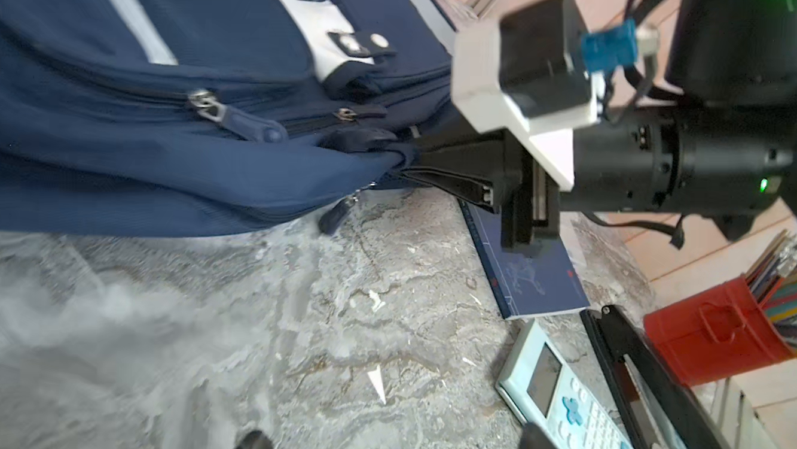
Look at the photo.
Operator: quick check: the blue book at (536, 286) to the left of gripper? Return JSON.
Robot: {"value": false}
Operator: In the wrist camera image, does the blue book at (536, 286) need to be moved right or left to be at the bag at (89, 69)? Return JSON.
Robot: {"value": "left"}
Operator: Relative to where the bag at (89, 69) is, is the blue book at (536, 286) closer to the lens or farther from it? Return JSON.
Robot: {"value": "farther"}
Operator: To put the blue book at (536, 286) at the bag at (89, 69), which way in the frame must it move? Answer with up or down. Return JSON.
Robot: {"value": "up"}
